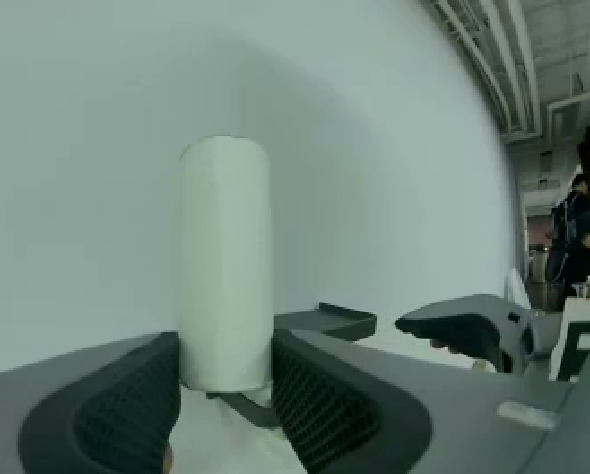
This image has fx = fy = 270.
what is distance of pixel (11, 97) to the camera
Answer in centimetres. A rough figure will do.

Around 13 cm.

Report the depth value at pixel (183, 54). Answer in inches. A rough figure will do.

Estimated at 9 in.

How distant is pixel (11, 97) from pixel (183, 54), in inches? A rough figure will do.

approx 7 in

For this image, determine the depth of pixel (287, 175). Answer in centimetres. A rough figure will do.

Looks like 34 cm.

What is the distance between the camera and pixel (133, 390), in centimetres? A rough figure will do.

Its depth is about 7 cm.

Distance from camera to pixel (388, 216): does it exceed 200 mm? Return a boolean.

true

